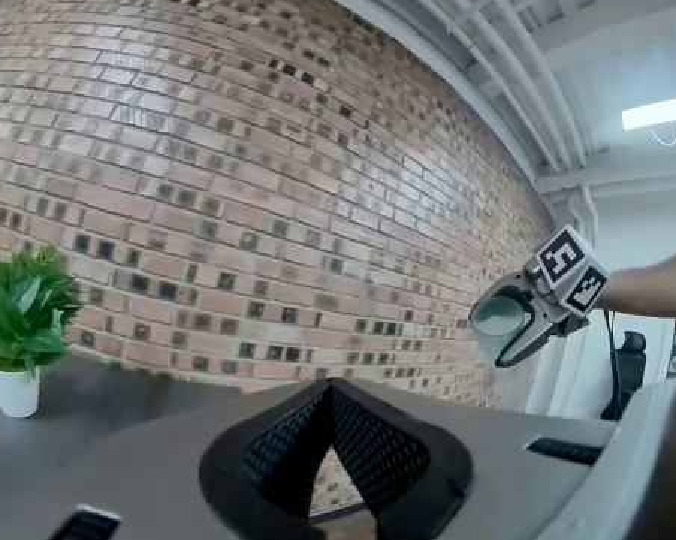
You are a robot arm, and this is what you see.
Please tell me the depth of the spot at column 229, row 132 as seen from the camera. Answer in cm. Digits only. 53.8
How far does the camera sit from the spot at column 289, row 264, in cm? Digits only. 64.2
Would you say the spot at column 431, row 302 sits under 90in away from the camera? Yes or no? Yes.
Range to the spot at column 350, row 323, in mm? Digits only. 749
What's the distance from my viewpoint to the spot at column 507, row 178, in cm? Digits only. 134.5
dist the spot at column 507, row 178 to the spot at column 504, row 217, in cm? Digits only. 32.9
